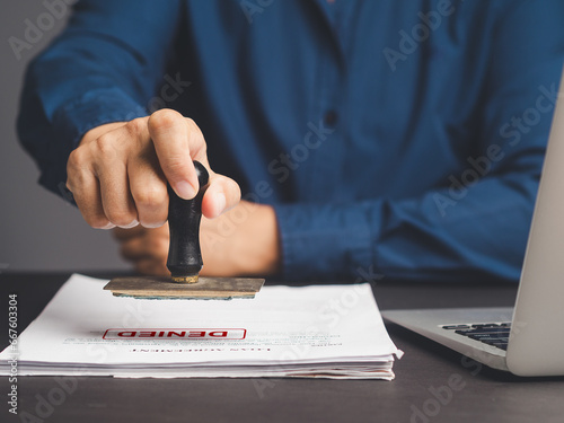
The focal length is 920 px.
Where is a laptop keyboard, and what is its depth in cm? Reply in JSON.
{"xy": [484, 333], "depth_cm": 76.8}
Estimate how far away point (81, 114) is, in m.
1.017
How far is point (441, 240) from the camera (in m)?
1.148
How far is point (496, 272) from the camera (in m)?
1.144
